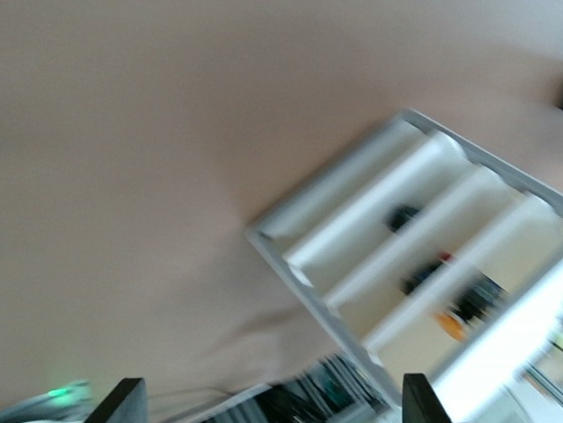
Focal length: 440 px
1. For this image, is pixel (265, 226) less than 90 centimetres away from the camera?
yes
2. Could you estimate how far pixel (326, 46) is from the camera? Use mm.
473 millimetres
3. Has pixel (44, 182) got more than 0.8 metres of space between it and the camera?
no
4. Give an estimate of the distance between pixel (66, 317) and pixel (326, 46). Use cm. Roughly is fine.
42 centimetres
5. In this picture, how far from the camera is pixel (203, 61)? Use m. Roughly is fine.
0.41 metres
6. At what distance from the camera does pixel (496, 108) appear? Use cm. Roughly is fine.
73 centimetres
